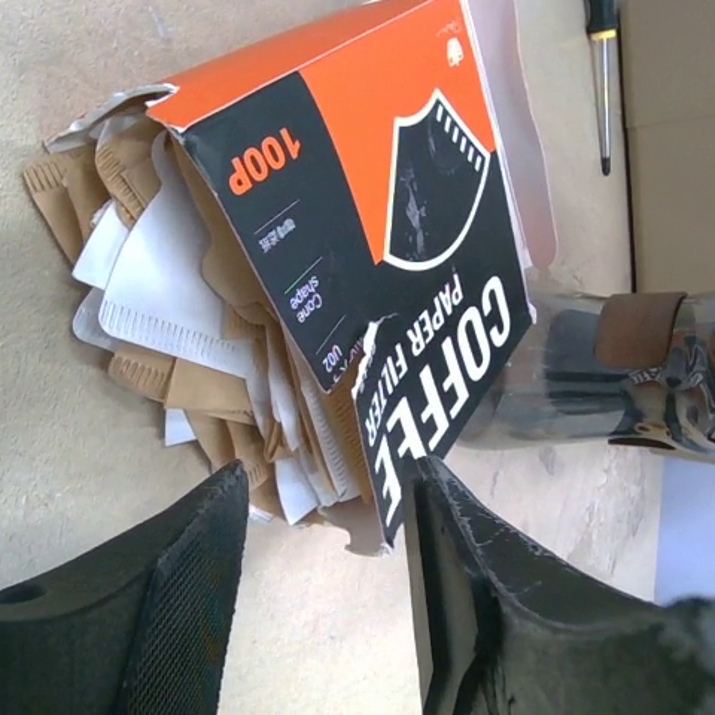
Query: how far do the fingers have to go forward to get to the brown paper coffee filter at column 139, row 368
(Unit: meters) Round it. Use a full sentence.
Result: The remaining forward travel before the fingers are even with the brown paper coffee filter at column 139, row 368 is 0.03 m.
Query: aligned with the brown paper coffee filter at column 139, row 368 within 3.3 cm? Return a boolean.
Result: False
